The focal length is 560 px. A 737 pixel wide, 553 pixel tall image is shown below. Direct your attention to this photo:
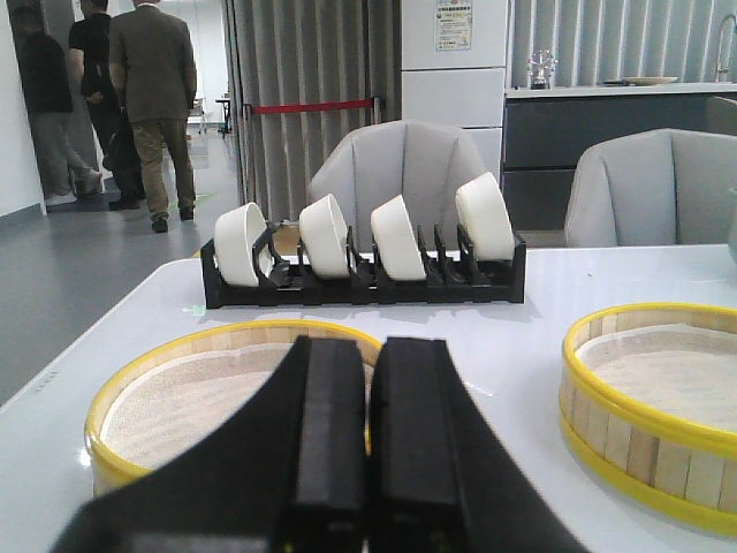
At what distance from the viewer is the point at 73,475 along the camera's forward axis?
423 mm

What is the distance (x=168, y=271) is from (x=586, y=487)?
68.1 centimetres

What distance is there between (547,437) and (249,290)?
41.0 centimetres

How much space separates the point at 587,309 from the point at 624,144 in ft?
1.860

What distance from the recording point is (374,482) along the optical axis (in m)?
0.078

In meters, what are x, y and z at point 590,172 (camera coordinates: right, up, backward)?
(0.420, 0.150, -1.080)

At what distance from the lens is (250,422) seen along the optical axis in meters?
0.084

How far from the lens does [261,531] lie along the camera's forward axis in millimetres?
62

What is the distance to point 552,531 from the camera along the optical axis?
68mm

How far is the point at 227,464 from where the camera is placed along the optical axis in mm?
73

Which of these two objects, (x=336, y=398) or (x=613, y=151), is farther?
(x=613, y=151)

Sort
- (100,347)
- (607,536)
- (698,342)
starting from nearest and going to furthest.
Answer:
(607,536)
(698,342)
(100,347)

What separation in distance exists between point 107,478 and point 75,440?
0.486 feet

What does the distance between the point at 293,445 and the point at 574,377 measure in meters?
0.384

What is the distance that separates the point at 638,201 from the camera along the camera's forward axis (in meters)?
1.073

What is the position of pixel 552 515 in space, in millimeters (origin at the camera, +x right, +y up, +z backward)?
(23, -33, -70)

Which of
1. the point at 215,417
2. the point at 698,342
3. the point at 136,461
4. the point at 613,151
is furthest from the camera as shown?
the point at 613,151

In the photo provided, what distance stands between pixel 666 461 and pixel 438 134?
50.42 inches

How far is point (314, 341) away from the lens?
0.362 feet

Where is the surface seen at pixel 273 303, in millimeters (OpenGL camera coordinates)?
(-122, -67, -719)

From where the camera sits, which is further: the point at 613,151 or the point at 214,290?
the point at 613,151

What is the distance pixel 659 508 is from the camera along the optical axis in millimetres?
366

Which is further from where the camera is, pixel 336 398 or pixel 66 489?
pixel 66 489
